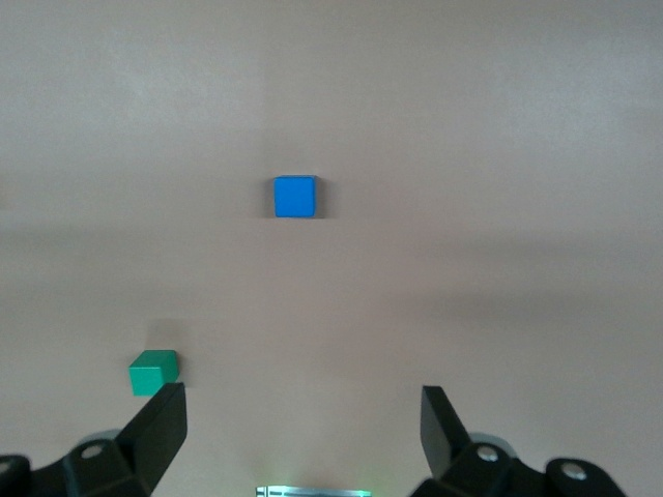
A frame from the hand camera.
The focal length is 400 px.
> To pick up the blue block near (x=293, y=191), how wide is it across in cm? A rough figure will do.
5 cm
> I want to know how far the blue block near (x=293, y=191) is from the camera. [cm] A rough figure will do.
50 cm
